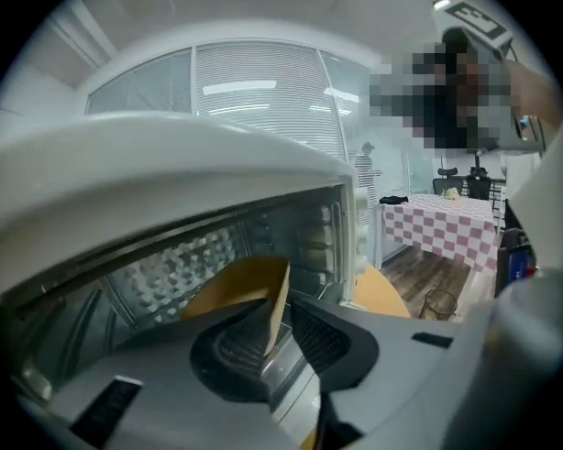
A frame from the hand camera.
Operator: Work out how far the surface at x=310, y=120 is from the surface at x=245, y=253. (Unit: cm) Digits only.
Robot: 104.4
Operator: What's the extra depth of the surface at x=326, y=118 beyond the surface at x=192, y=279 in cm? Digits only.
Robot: 66.8
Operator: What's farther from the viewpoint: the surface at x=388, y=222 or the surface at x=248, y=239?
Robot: surface at x=388, y=222
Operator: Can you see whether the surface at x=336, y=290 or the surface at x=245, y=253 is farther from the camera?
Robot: surface at x=245, y=253
